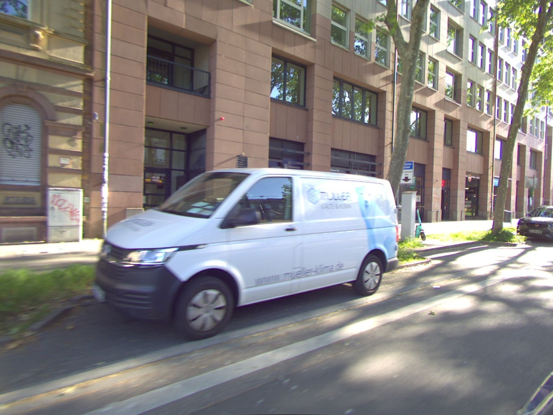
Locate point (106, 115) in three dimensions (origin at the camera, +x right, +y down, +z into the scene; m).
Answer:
(-5.12, -2.67, 10.49)

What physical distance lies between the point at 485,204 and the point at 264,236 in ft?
99.4

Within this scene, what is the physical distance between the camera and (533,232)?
1425 centimetres

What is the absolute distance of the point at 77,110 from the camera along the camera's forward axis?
10001mm

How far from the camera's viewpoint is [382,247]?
18.8 feet

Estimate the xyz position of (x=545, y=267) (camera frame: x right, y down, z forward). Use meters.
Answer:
(6.64, 1.42, 8.31)

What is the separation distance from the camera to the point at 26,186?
9.54m

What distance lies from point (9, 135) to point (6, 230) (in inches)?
96.8

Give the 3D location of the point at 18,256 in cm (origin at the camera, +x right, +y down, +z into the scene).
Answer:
(-534, 98, 728)

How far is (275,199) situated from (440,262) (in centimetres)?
558

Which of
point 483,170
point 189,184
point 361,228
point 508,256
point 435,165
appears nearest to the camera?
point 189,184

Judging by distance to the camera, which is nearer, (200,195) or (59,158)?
(200,195)

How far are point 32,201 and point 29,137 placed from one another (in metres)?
1.68

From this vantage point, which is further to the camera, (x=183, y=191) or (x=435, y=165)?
(x=435, y=165)

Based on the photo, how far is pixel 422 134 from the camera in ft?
76.6

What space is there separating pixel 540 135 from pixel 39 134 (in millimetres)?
44473

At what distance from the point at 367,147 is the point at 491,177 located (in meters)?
16.2

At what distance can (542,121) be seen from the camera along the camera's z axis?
3641cm

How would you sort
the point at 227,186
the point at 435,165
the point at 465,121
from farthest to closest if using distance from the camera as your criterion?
the point at 465,121, the point at 435,165, the point at 227,186

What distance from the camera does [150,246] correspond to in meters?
3.57

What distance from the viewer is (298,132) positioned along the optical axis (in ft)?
51.6

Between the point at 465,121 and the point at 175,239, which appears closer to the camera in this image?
the point at 175,239

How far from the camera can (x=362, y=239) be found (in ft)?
17.6
